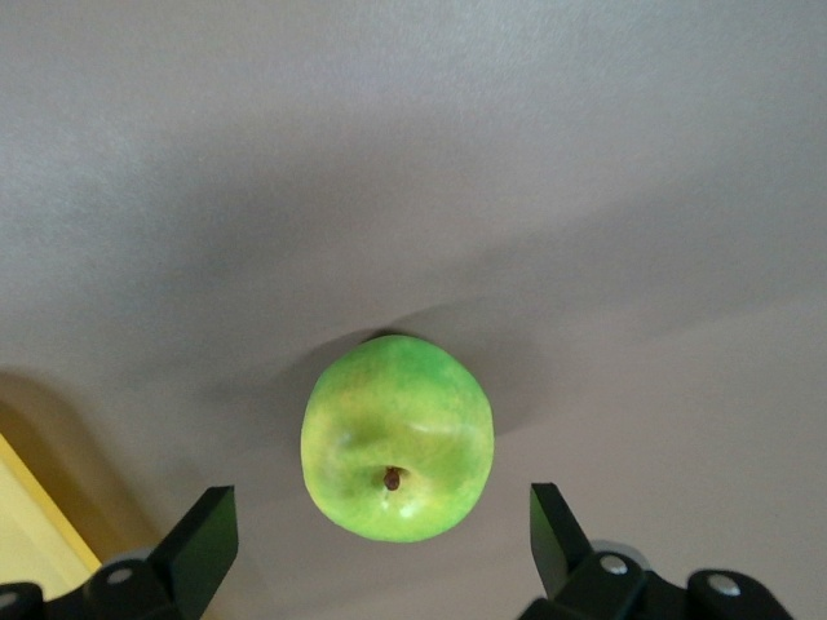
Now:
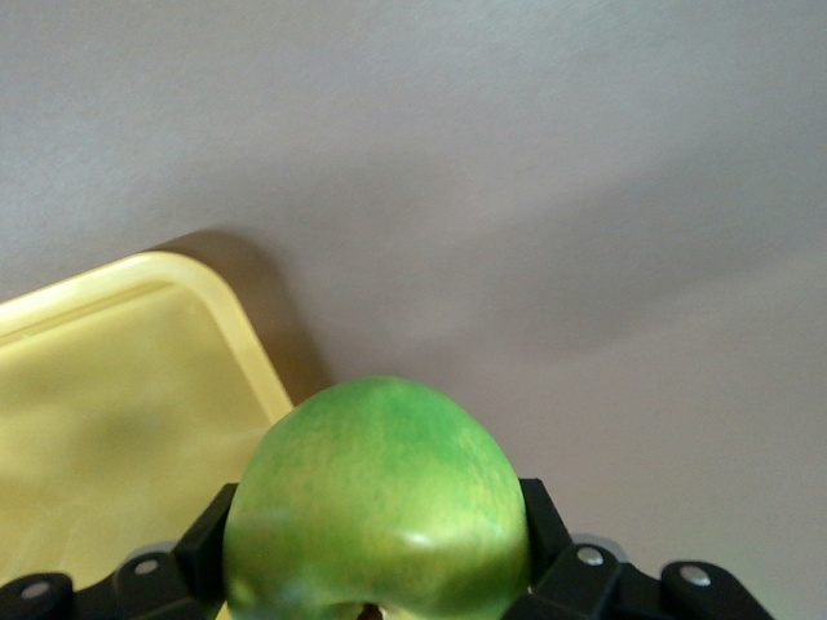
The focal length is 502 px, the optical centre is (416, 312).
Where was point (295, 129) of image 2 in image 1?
[71, 278]
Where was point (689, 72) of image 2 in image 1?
[504, 237]
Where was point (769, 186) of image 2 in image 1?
[603, 350]
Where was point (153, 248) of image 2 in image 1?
out of view
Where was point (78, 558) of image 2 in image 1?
out of view
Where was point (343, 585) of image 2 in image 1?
moved
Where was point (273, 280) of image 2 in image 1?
[66, 421]
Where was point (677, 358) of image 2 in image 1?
[516, 508]
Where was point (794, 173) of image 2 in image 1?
[628, 338]
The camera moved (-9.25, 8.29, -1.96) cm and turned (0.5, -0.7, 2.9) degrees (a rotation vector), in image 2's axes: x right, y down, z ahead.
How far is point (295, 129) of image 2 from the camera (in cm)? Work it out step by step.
Match in image 1: (71, 278)
Lens distortion: small
With the camera's turn undone = (71, 278) rotated by (-0.5, 0.7, -2.9) degrees = (79, 300)
Parallax in x = 79 - 295 = -216 px
Pixels from centre = 79 - 416 = -337 px
Depth = (focal length * move right - pixels from centre * move ahead) / parallax = (502 * (-9.25) - (-337) * (-1.96)) / (-216) = (-4643.5 - 660.52) / (-216) = -5304.02 / (-216) = 24.6 cm
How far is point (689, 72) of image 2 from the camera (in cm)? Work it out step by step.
Match in image 1: (504, 237)
Lens distortion: small
With the camera's turn undone = (504, 237) rotated by (-0.5, 0.7, -2.9) degrees = (506, 237)
Parallax in x = 506 - 689 = -183 px
Pixels from centre = 506 - 416 = 90 px
Depth = (focal length * move right - pixels from centre * move ahead) / parallax = (502 * (-9.25) - 90 * (-1.96)) / (-183) = (-4643.5 - (-176.4)) / (-183) = -4467.1 / (-183) = 24.4 cm
